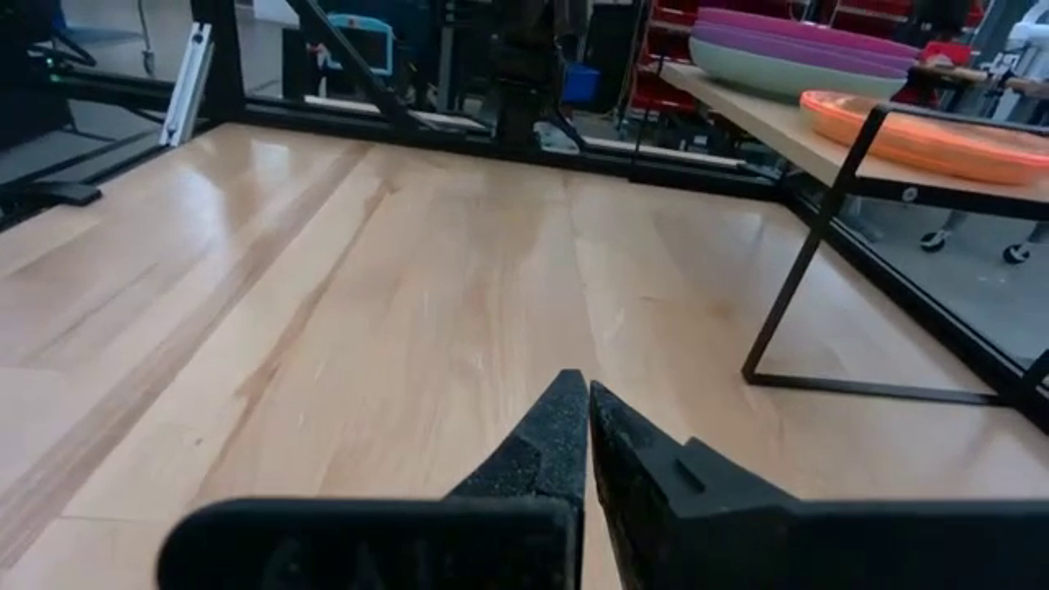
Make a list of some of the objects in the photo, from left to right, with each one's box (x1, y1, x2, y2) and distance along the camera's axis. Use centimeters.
light green bowl: [690, 38, 906, 100], 43.7 cm
purple bowl: [692, 21, 915, 72], 42.1 cm
purple bowl: [693, 25, 906, 79], 42.4 cm
orange plate: [802, 90, 1049, 185], 27.5 cm

